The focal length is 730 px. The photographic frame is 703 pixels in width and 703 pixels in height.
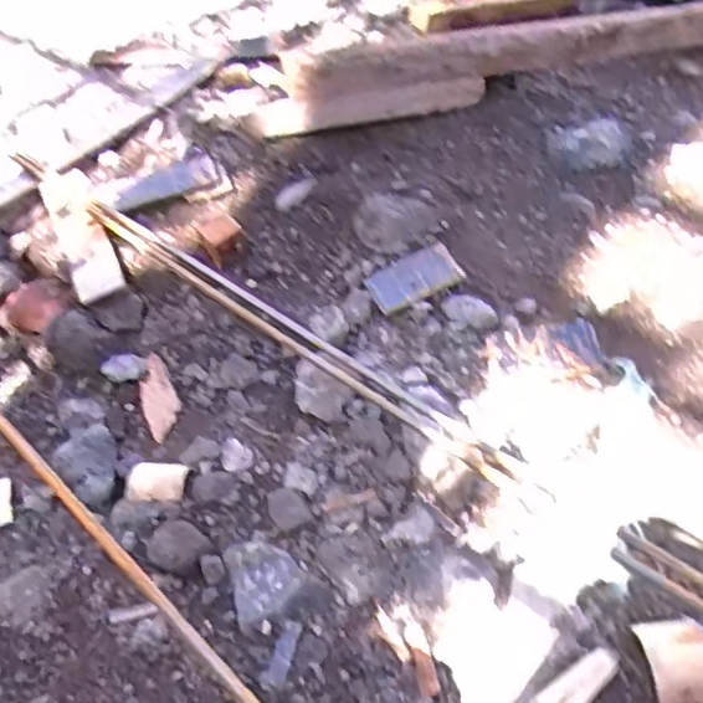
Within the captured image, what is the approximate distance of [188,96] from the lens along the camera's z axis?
114.0cm

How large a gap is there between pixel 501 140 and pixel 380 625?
686 millimetres

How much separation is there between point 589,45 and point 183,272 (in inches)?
27.22

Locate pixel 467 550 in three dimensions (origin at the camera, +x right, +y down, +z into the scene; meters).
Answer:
(0.109, 0.186, 0.681)

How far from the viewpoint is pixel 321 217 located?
950 mm

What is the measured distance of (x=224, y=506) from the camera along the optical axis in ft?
2.382

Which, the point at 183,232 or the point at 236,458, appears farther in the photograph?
the point at 183,232

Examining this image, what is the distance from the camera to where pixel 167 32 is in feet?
4.258

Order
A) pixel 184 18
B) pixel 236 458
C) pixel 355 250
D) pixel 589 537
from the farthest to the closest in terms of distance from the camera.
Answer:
pixel 184 18 → pixel 355 250 → pixel 236 458 → pixel 589 537

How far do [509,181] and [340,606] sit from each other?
23.55 inches

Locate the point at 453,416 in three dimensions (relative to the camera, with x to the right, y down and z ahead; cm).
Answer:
(10.7, 6.8, 76.0)

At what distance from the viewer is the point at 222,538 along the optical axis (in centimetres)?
71.2

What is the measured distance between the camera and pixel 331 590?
0.663 meters

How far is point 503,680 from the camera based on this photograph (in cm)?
61.2

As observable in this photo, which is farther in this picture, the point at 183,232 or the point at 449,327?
the point at 183,232

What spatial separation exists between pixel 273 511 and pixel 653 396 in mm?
410

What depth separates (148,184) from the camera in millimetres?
1006

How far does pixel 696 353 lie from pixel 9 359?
0.828 metres

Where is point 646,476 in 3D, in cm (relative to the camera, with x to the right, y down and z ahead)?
(29.6, 12.5, 73.1)

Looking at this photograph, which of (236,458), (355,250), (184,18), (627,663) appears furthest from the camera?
(184,18)

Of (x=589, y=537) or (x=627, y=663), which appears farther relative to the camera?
(x=589, y=537)

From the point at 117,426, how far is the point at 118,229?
11.11 inches

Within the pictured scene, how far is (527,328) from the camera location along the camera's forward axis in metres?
0.810
